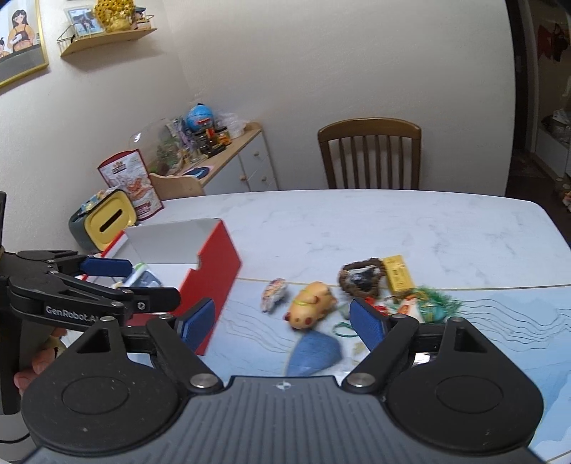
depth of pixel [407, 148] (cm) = 101.8
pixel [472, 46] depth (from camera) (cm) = 68.3
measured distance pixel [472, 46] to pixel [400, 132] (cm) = 56.5
